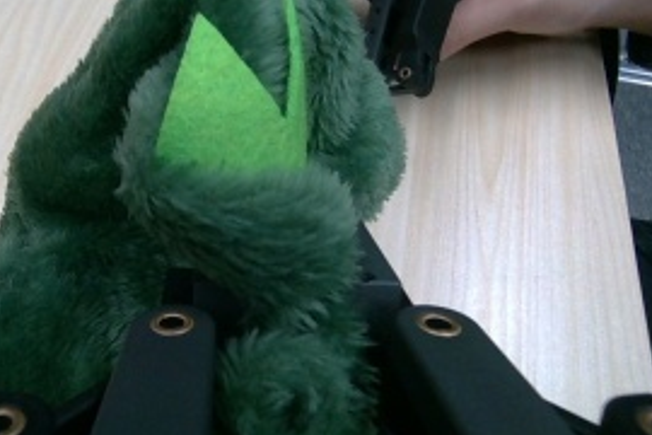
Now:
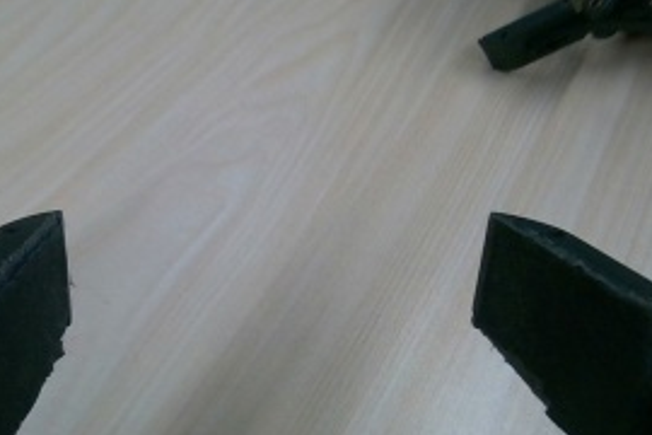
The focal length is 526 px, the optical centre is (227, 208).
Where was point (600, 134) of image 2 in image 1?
[404, 176]
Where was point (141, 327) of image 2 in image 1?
out of view
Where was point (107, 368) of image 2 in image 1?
out of view
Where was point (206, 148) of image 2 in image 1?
hidden
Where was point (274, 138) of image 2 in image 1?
hidden
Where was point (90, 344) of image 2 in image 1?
out of view
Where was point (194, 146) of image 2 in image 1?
hidden
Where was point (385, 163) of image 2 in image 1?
hidden
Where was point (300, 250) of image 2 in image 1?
hidden
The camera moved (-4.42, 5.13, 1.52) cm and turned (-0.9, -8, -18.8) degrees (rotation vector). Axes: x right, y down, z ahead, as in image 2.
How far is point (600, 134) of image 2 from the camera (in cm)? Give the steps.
Match in image 1: (404, 176)
Lens distortion: small
Without the rotation = (404, 176) rotated by (0.9, 8, 18.8) degrees = (491, 240)
Disparity in x = 491 − 600 = -109 px
Pixels from centre = 491 − 227 = 264 px
Depth = (focal length × move right − pixels from centre × move ahead) ÷ disparity = (526 × (-4.42) − 264 × 1.52) ÷ (-109) = (-2324.92 − 401.28) ÷ (-109) = -2726.2 ÷ (-109) = 25.0 cm
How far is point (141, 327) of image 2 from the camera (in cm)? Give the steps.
Match in image 1: out of view, so can't triangulate
Depth by eye ≈ 19.0 cm
